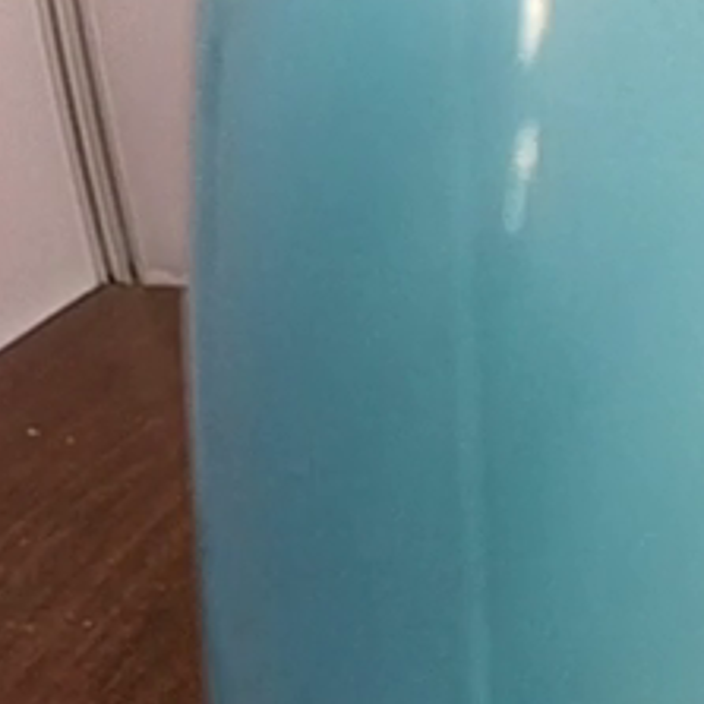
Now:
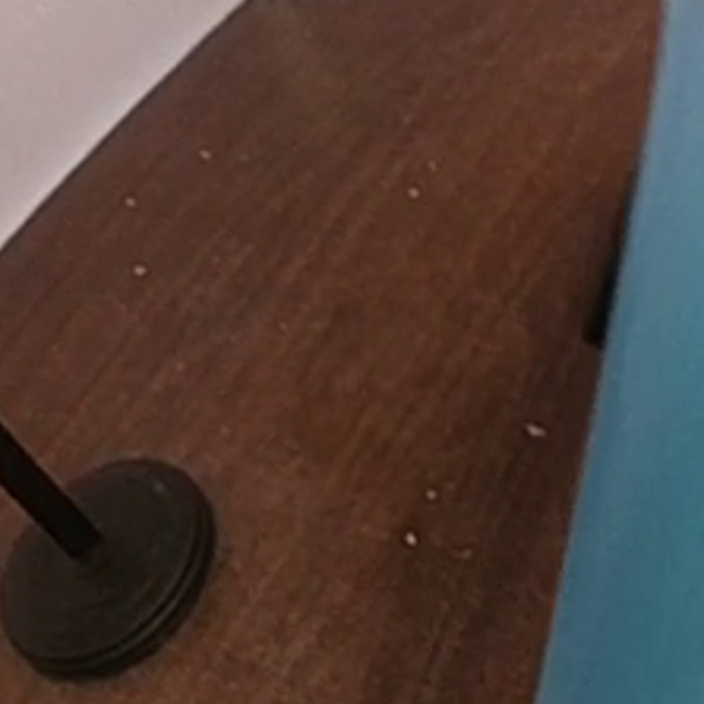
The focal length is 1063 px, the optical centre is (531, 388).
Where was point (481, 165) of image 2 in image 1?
hidden
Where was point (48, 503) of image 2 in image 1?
out of view
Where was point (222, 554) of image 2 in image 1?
out of view
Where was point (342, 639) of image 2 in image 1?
out of view
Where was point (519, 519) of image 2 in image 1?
out of view
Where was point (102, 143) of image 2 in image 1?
out of view
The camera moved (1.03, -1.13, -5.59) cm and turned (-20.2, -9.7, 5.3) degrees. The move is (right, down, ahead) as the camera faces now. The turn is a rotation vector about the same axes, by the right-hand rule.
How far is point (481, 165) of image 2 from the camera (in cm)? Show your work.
In image 1: hidden, so can't triangulate
Estimated depth ≈ 56.8 cm
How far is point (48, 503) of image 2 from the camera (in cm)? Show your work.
In image 1: out of view, so can't triangulate
Estimated depth ≈ 39.8 cm
